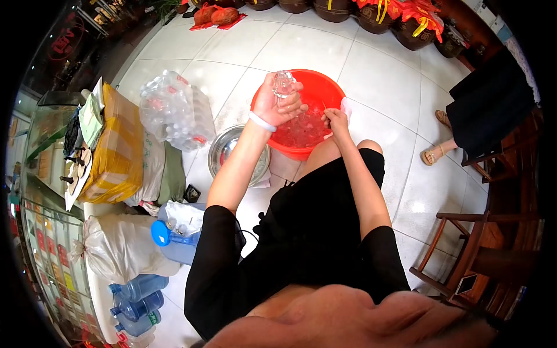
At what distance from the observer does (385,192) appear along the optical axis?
0.790m

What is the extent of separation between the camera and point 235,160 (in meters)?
0.346

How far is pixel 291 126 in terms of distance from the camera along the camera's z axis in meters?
0.810

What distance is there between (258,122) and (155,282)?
3.567 ft

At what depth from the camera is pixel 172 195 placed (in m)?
0.814

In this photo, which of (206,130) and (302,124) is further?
(206,130)

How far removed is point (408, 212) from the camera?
0.755 metres

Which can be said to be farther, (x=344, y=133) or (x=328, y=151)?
(x=328, y=151)

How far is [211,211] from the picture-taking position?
0.352m

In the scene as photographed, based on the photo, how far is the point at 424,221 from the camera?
0.725 m

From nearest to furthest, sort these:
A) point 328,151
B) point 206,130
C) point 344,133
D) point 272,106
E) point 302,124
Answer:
point 272,106, point 344,133, point 328,151, point 302,124, point 206,130

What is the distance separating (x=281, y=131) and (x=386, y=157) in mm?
574

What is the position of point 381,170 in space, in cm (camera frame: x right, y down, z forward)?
(30.3, -0.8, 45.5)

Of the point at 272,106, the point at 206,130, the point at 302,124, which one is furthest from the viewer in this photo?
the point at 206,130

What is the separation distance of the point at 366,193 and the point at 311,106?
0.556 m

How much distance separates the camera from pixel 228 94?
3.316 feet

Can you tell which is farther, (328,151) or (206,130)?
(206,130)

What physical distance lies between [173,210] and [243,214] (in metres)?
0.368

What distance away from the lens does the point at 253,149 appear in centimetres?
34.2

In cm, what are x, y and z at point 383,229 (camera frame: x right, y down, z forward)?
(22.0, 11.6, 31.0)

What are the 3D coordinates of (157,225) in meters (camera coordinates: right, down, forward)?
(-0.485, 0.208, 0.583)

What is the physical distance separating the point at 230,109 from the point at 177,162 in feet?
1.482

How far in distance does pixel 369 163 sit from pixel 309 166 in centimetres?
17.6
